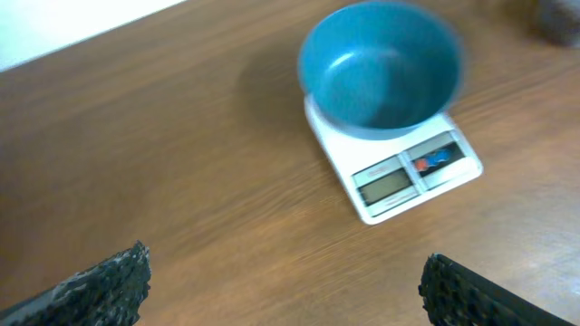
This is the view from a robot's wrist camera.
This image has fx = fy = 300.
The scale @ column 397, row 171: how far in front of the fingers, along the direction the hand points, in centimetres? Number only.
23.8
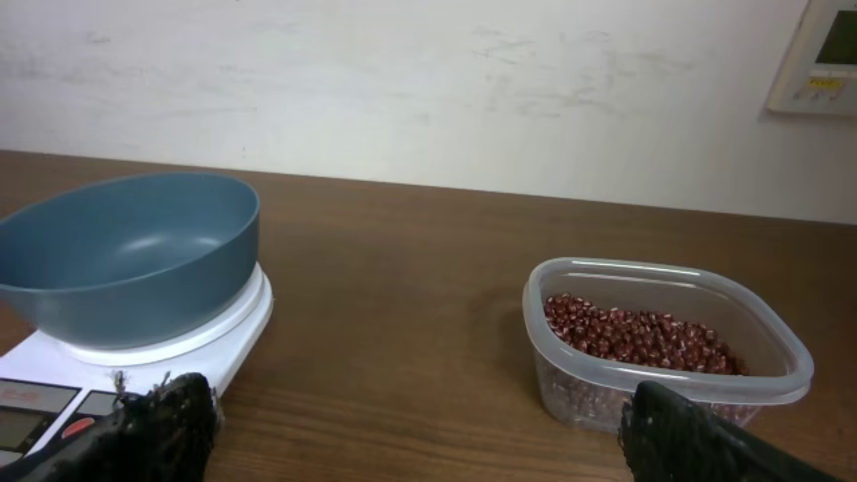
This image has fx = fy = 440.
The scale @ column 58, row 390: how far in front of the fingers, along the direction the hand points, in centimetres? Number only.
13.3
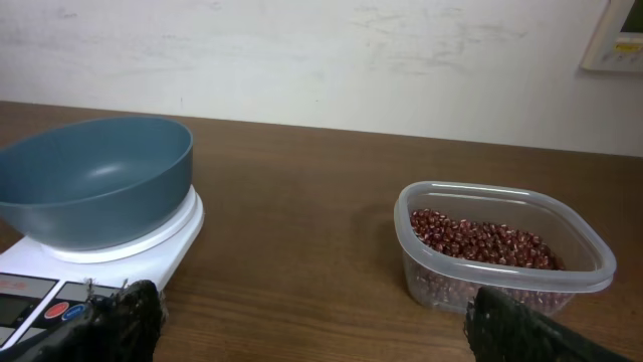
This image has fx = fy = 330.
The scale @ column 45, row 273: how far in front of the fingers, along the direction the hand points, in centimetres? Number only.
14.2
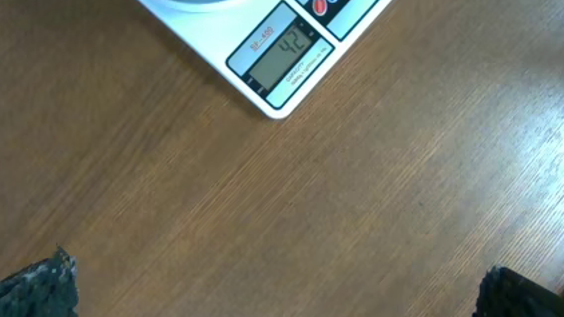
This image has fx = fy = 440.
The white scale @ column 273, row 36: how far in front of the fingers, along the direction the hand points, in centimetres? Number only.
26.1
